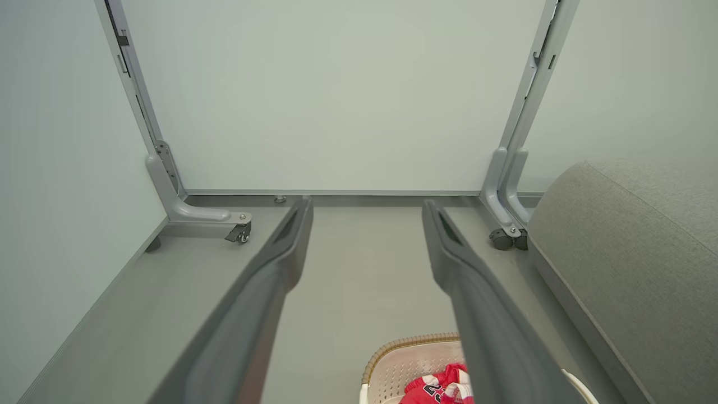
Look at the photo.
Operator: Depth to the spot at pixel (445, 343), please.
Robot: The scene depth at the spot at pixel (445, 343) is 415 mm.
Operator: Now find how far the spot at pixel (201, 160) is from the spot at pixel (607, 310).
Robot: A straight line from the spot at pixel (607, 310) to the spot at pixel (201, 160) would be 972 mm long.
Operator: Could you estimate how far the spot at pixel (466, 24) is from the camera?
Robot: The camera sees the spot at pixel (466, 24) at a depth of 630 mm.
